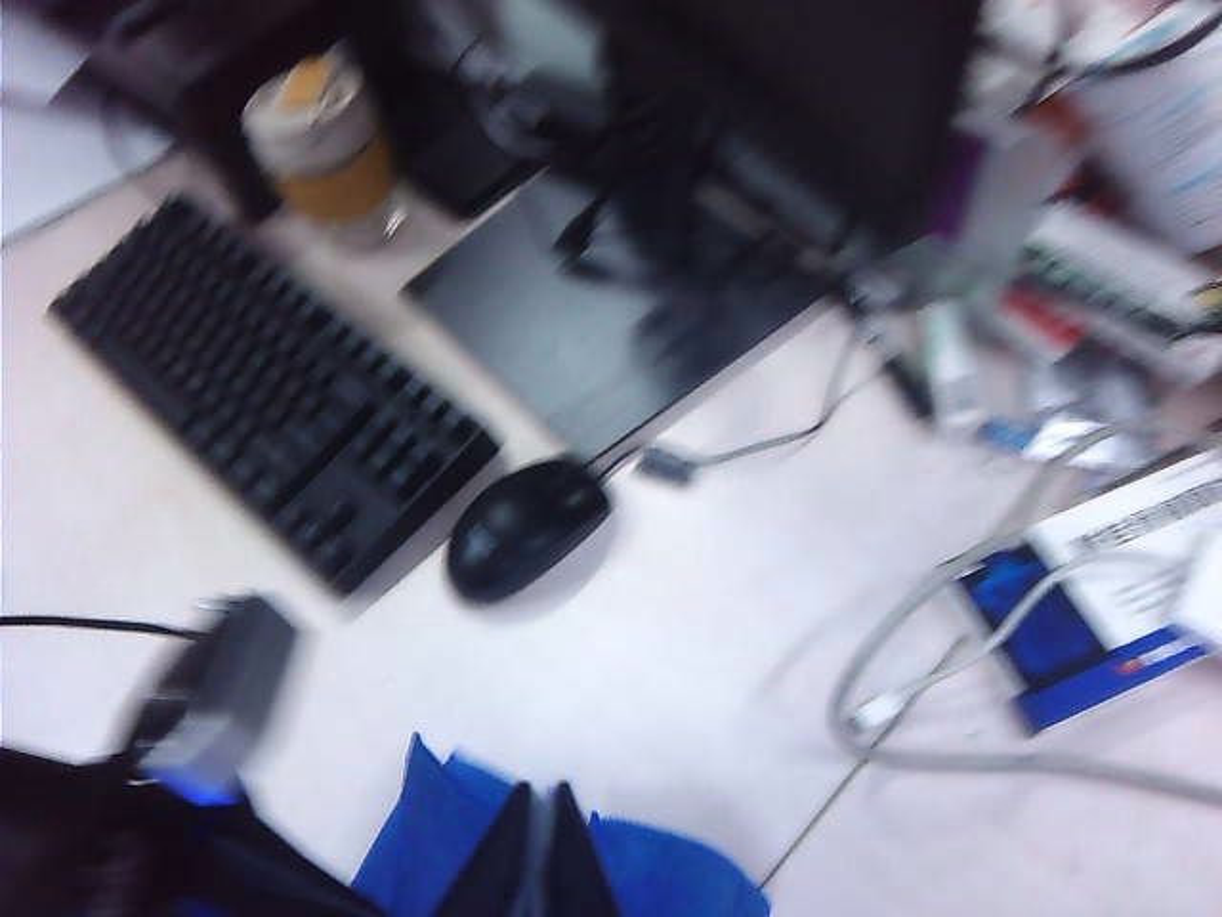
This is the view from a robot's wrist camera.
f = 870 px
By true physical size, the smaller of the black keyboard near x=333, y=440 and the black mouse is the black mouse.
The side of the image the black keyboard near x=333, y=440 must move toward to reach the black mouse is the right.
